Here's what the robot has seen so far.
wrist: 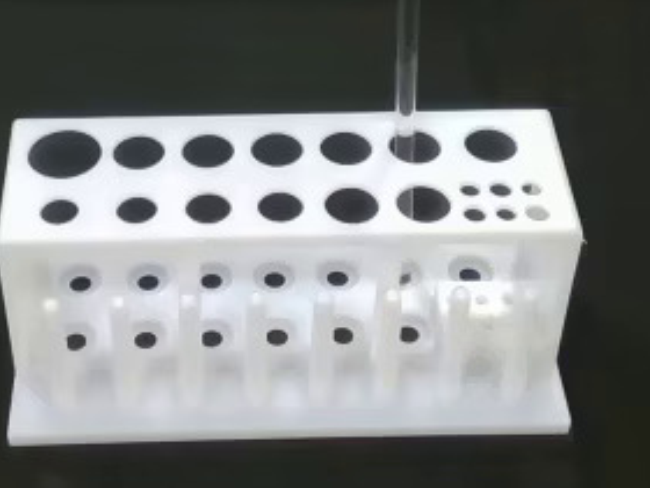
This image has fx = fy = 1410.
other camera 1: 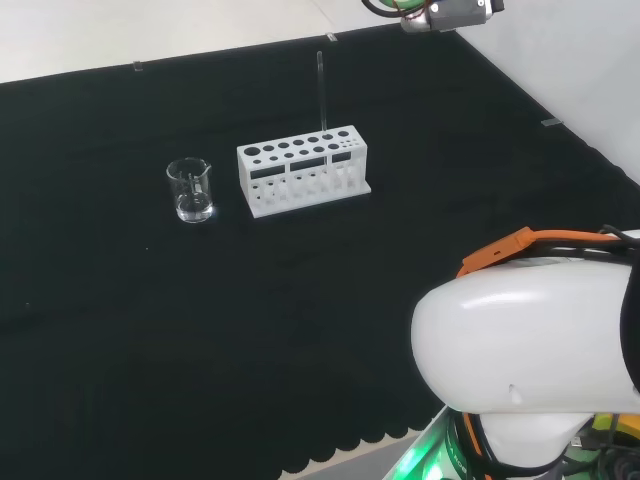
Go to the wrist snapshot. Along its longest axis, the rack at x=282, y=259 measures 22.7 centimeters.
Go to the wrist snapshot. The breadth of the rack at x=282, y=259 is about 13.2 centimeters.
